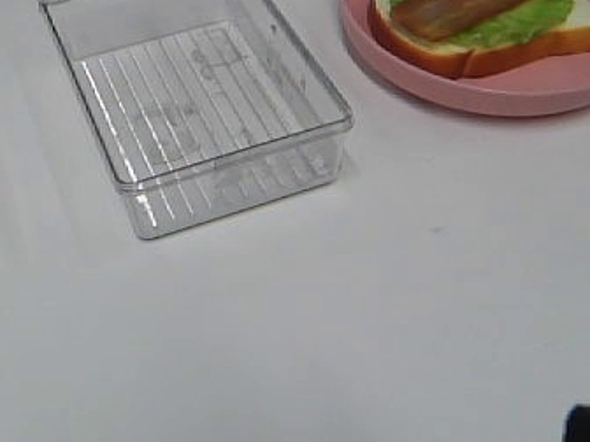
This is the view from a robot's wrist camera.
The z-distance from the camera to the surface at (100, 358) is 41.9 cm.
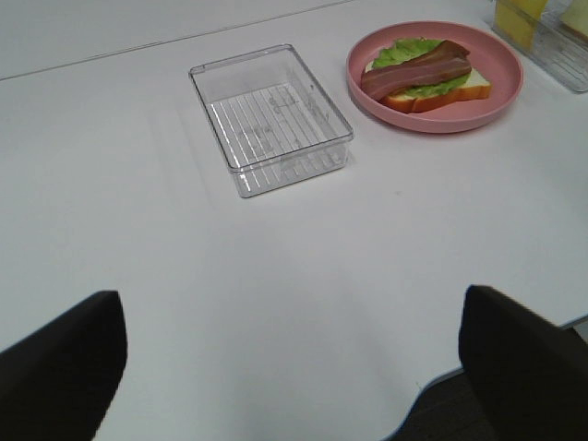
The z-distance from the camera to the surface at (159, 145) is 53.0 cm.
